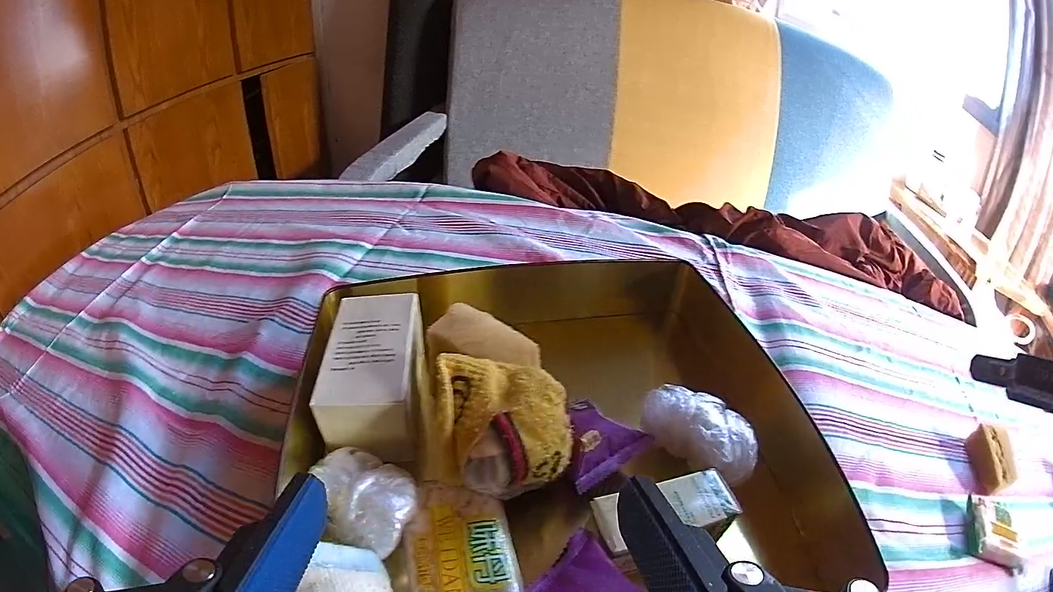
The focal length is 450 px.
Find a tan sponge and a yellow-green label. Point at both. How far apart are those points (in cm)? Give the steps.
Tan sponge: at (480, 331), depth: about 25.6 cm
Yellow-green label: at (467, 577), depth: about 17.6 cm
Difference across the image: about 10.9 cm
Depth difference = 25.6 - 17.6 = 8.0 cm
Distance = sqrt(difference across the image^2 + depth difference^2) = sqrt(10.9^2 + 8.0^2) = 13.5 cm
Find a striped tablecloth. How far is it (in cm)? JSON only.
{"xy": [180, 342], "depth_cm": 34.3}
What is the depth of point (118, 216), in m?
0.630
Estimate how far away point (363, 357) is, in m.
0.245
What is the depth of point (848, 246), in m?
0.508
